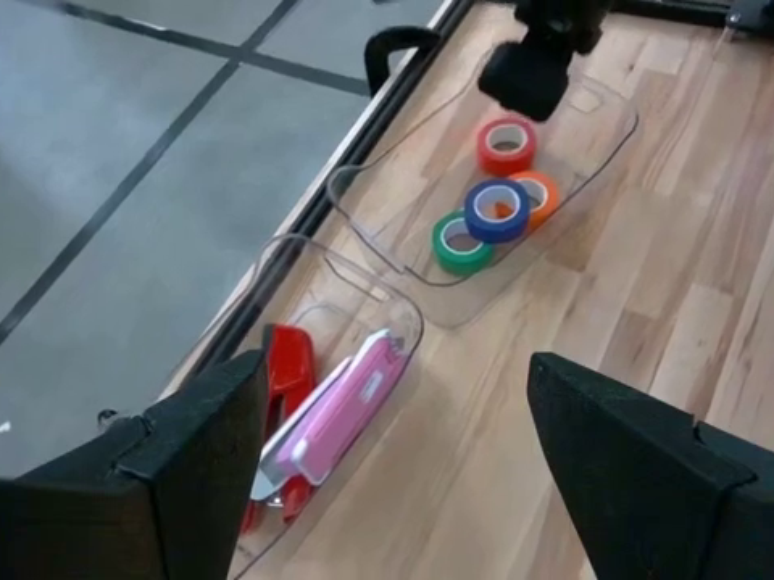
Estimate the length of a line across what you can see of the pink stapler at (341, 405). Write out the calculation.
Physical size ≈ 4.1 cm
Endpoints: (324, 392), (366, 424)
Apparent size = √((366 − 324)² + (424 − 392)²) = 53 px
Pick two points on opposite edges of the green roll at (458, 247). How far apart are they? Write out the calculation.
Physical size ≈ 6.3 cm
Endpoints: (437, 222), (478, 270)
Apparent size = √((478 − 437)² + (270 − 222)²) = 63 px
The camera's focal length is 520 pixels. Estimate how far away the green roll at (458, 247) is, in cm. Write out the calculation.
Distance from the camera = focal length × physical size ÷ apparent size = 520 × 6.3 ÷ 63 = 52.0 cm
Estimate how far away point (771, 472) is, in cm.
6.1
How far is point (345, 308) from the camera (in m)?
0.536
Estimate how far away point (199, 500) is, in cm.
7.0
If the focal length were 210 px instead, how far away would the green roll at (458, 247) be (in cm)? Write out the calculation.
Distance from the camera = focal length × physical size ÷ apparent size = 210 × 6.3 ÷ 63 = 21.0 cm
